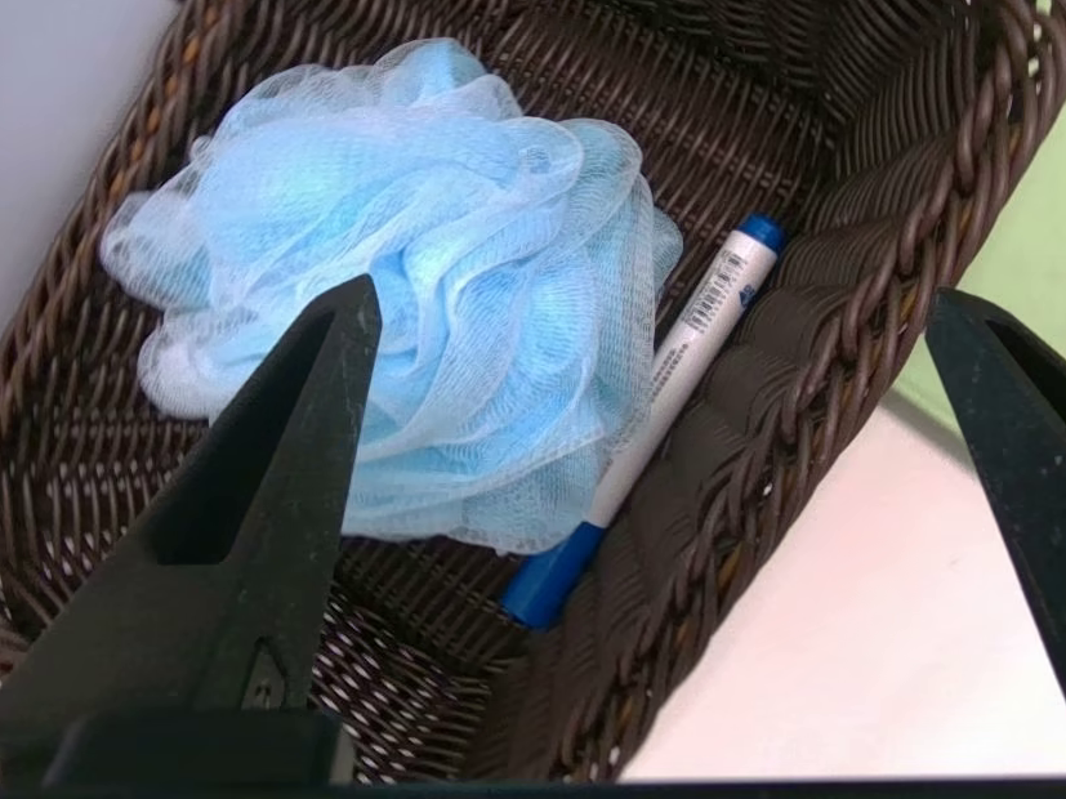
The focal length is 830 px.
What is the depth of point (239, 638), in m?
0.070
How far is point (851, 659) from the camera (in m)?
0.266
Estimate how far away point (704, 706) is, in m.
0.280
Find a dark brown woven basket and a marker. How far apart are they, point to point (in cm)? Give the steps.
Dark brown woven basket: at (816, 23), depth ≈ 23.5 cm
Marker: at (748, 255), depth ≈ 25.9 cm
Offset in the image plane ≈ 6.5 cm
Depth offset = 25.9 − 23.5 = 2.4 cm
Distance = √(offset in the image plane² + depth offset²) = √(6.5² + 2.4²) = 6.9 cm
